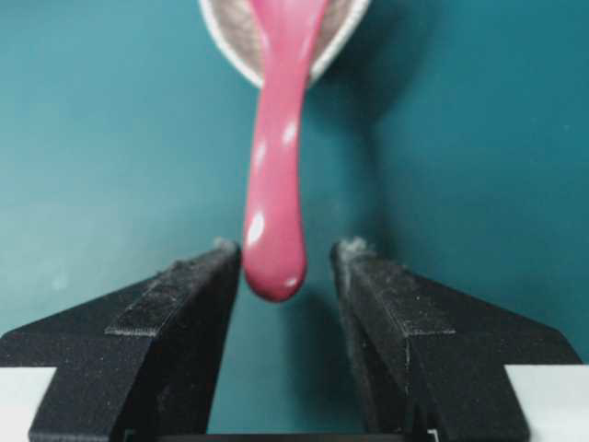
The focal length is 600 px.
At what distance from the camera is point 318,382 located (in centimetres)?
18.3

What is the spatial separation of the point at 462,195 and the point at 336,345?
0.062m

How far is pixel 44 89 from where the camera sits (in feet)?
0.820

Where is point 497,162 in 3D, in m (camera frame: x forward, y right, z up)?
(0.192, 0.066, 0.022)

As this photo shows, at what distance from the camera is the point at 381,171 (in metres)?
0.200

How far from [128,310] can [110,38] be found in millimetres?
185

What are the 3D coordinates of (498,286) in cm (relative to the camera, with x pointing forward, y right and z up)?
(17.9, 6.2, -1.7)

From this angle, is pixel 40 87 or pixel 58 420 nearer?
pixel 58 420

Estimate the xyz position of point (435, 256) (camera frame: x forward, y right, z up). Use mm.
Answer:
(186, 45, -8)

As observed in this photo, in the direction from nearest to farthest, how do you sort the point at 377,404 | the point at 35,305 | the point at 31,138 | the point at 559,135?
1. the point at 377,404
2. the point at 559,135
3. the point at 35,305
4. the point at 31,138

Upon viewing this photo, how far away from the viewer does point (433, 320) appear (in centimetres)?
9.2

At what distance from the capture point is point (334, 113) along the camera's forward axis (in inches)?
8.35

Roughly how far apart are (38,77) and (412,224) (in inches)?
6.70

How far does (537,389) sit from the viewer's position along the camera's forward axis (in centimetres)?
7.6

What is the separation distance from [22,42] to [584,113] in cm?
22.8

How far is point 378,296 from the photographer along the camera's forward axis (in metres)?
0.106

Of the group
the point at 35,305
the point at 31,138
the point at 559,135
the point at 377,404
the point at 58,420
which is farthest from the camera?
the point at 31,138

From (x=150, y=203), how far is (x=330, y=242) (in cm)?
6.9

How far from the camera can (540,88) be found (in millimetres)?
196

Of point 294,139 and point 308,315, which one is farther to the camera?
point 308,315

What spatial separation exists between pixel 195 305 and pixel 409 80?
0.134 metres

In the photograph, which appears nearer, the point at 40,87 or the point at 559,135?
the point at 559,135

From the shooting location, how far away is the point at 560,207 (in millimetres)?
182
